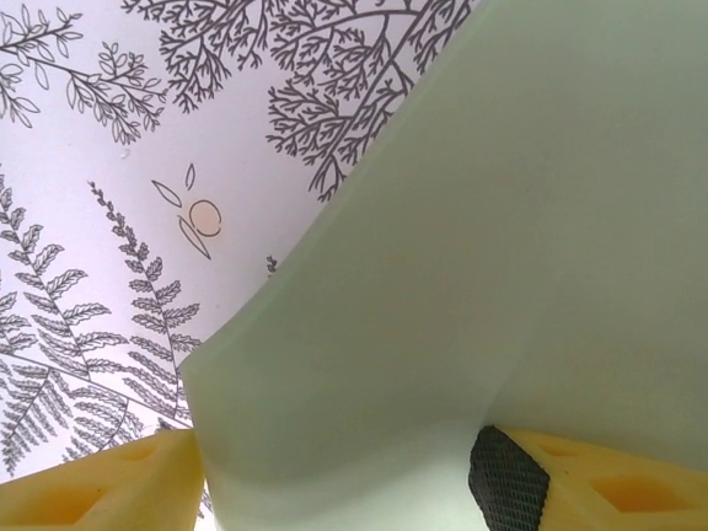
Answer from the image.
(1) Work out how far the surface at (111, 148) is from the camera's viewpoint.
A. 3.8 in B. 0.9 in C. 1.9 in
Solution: A
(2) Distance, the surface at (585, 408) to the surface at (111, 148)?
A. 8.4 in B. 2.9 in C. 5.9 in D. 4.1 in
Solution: D
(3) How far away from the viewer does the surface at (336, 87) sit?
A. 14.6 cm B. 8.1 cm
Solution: B
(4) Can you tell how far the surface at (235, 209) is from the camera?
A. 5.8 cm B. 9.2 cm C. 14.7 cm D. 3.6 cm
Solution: B
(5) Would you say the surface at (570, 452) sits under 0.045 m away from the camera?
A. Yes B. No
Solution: B
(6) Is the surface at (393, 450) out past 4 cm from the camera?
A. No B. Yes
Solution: B
